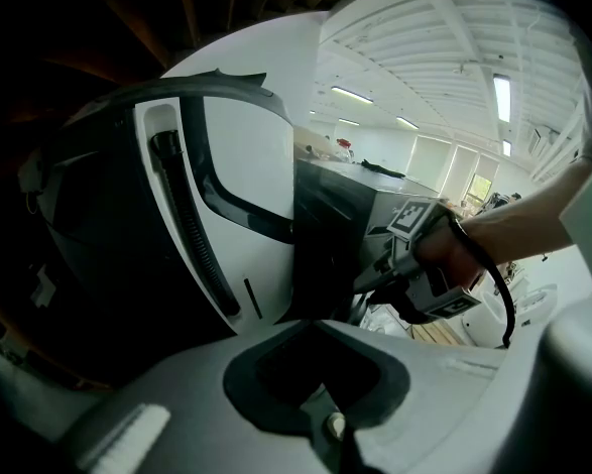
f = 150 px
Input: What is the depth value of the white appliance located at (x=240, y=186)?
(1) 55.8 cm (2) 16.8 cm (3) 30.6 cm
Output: (3) 30.6 cm
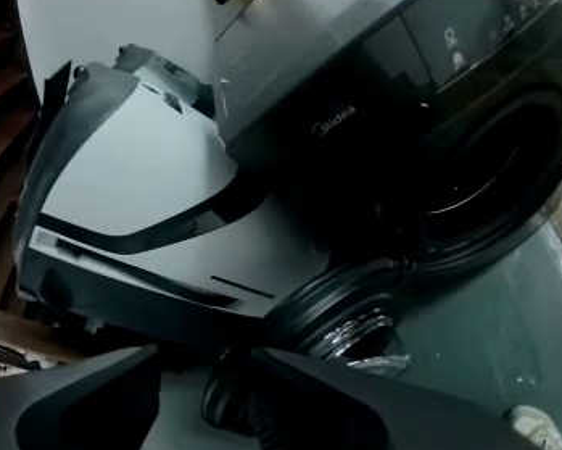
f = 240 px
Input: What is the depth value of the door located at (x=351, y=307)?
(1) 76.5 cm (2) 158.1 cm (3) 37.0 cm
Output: (3) 37.0 cm
